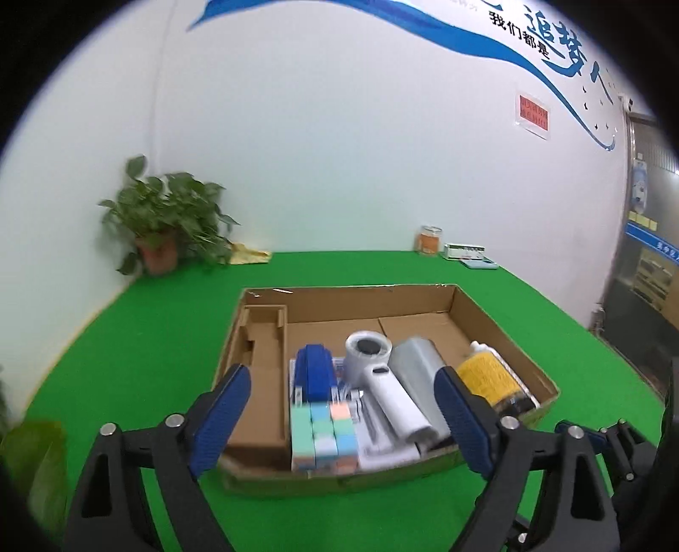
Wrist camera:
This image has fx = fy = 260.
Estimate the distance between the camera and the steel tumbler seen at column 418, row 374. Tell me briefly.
About 272 mm.
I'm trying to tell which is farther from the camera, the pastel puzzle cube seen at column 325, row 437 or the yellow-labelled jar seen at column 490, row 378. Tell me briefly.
It's the yellow-labelled jar.
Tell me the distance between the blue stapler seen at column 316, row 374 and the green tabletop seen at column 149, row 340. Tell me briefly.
Estimated: 359 mm.
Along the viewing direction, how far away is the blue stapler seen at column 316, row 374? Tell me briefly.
285 mm or so.
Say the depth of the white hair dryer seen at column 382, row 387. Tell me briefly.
About 266 mm from the camera.
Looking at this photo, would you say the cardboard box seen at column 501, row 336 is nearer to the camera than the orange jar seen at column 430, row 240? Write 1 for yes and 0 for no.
1
